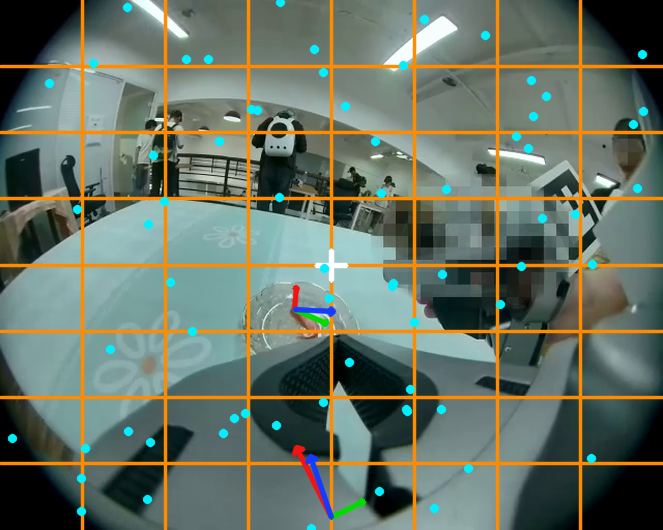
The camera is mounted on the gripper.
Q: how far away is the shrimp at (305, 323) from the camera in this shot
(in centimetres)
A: 21.8 cm.
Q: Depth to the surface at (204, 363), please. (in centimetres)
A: 13.0 cm.
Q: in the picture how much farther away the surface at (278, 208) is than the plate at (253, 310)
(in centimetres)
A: 171.4 cm.
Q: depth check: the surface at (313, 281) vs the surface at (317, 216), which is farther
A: The surface at (317, 216).
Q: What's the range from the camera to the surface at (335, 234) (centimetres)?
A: 64.1 cm.
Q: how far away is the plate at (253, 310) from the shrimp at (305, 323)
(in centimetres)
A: 7.6 cm.
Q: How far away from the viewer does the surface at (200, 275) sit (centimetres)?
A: 23.5 cm.
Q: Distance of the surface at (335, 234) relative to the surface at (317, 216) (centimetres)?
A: 294.3 cm.
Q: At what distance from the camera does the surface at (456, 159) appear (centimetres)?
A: 306.2 cm.
